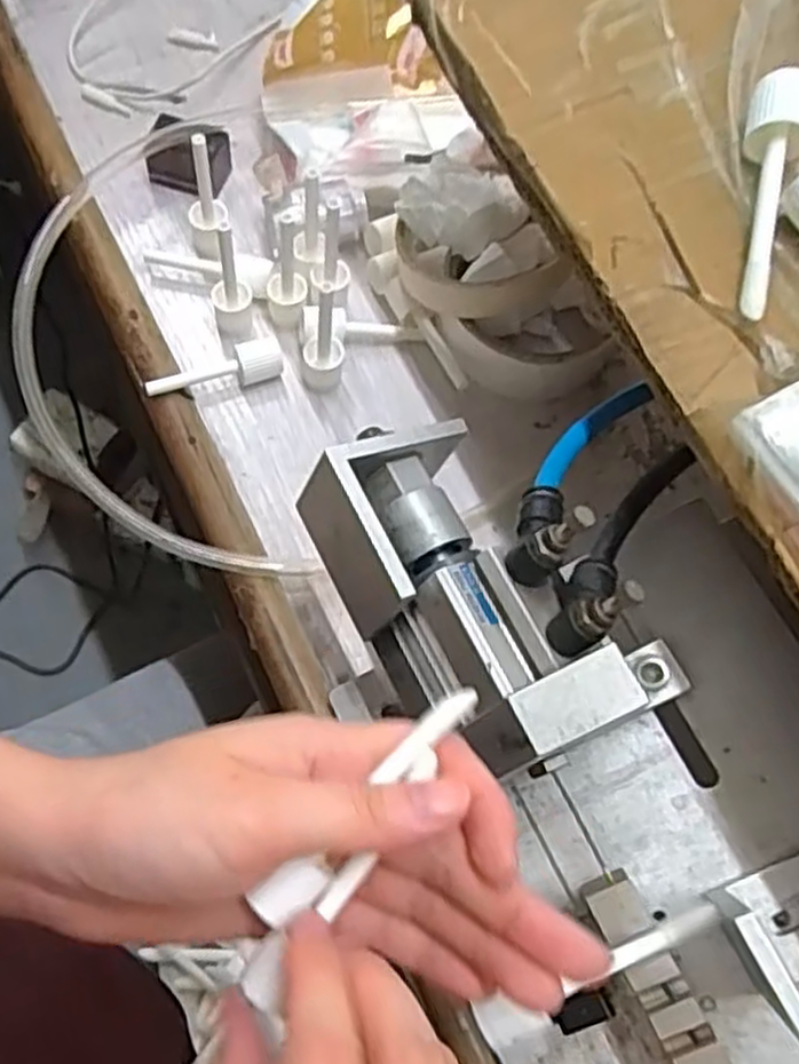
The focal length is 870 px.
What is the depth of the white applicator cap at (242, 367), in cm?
40.9
